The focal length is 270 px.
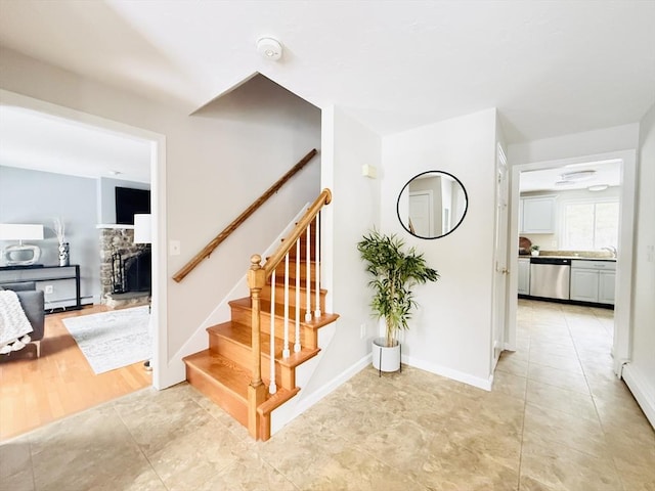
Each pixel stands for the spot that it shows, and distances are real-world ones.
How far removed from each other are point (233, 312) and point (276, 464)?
4.62ft

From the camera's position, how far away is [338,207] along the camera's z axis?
224 centimetres

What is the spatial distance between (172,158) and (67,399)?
203 centimetres

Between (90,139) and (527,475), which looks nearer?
(527,475)

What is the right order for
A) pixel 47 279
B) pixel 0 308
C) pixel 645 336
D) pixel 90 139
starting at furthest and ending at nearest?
pixel 47 279, pixel 90 139, pixel 0 308, pixel 645 336

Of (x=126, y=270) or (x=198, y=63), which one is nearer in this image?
(x=198, y=63)

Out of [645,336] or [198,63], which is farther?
[645,336]

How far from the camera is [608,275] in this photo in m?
4.71

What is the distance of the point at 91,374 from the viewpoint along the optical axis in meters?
2.41

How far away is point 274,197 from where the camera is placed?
3.08m

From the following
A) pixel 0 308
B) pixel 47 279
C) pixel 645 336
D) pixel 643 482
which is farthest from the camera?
pixel 47 279

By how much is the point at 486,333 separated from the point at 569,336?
225 centimetres

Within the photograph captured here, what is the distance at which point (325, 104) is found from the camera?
2.17 meters

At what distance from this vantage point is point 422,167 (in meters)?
2.56

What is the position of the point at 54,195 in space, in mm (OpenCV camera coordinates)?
(-4626, -842, 4555)

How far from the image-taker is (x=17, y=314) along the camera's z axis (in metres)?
2.63

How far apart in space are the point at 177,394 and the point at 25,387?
1.29m

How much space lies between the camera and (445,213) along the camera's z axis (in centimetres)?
244

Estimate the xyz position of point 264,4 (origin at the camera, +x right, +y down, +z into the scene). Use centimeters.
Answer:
(-28, -108, 121)

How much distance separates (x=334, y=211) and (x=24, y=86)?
203 centimetres

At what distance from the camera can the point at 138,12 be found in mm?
1262

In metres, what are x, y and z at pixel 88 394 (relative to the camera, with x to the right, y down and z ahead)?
(-1.89, 1.18, 2.12)

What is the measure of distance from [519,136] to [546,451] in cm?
271
